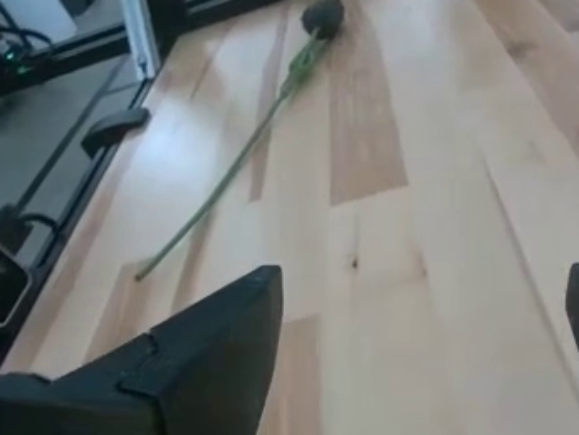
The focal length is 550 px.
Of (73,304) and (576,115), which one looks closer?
(576,115)

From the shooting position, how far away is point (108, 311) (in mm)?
316

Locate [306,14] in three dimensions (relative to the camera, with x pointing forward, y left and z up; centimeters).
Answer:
(48.5, -1.6, 18.3)

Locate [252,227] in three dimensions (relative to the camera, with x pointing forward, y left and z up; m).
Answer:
(0.322, 0.020, -0.005)

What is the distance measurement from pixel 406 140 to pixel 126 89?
355 mm

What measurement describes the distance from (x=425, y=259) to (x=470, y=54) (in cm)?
19.8

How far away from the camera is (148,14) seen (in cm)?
60.1

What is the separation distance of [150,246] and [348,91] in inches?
6.97

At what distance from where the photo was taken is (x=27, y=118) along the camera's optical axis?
336.1cm

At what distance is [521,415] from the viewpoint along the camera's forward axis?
18.1cm

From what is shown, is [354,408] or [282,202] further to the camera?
[282,202]

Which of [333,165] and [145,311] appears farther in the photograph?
[333,165]

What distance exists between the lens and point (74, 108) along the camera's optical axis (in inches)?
126.06

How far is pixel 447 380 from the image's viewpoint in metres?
0.20

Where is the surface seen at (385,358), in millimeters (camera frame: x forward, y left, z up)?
(221, -39, -57)

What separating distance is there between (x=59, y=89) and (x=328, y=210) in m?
3.65

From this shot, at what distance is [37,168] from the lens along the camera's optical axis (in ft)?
9.00

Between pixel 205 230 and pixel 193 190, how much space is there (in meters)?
0.05

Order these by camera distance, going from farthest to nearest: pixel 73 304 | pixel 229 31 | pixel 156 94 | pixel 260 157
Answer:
1. pixel 229 31
2. pixel 156 94
3. pixel 260 157
4. pixel 73 304

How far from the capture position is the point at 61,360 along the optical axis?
0.30 m

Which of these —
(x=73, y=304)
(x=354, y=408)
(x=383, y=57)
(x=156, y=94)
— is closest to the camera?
(x=354, y=408)

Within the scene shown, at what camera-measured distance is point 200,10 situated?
0.65 m

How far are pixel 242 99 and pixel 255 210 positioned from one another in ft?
0.52
